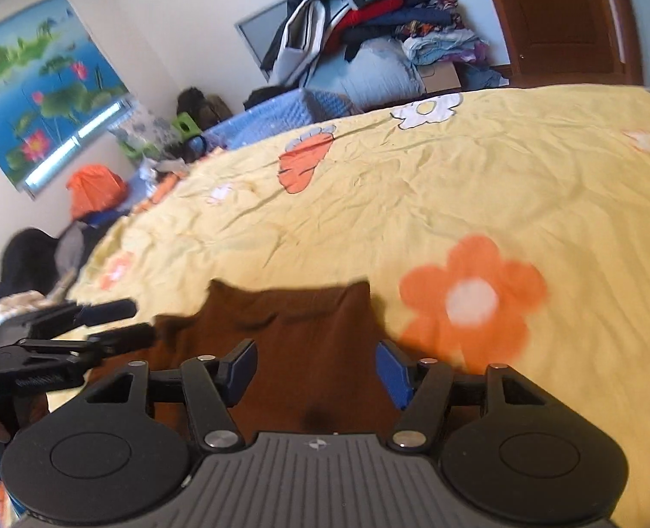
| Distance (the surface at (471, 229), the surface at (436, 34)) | 5.5 feet |
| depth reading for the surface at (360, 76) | 4.7 feet |
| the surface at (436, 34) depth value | 4.2 feet |
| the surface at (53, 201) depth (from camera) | 5.2 feet |
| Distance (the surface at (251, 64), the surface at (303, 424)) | 8.7 feet |
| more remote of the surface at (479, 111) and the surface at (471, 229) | The surface at (479, 111) |
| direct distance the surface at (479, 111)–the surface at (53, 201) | 8.0 feet |
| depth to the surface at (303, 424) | 0.6 feet |
